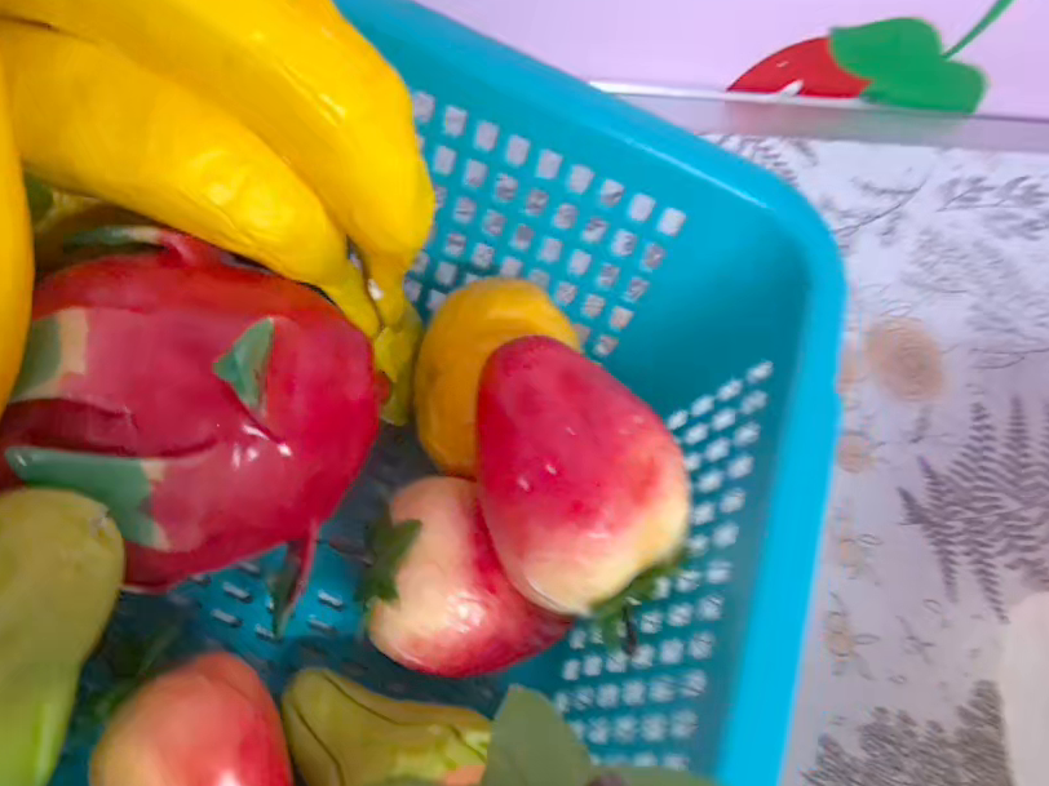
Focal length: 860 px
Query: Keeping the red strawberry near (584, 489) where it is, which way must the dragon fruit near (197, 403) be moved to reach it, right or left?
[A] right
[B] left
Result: A
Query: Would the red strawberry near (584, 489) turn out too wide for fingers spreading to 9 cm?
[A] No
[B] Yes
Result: A
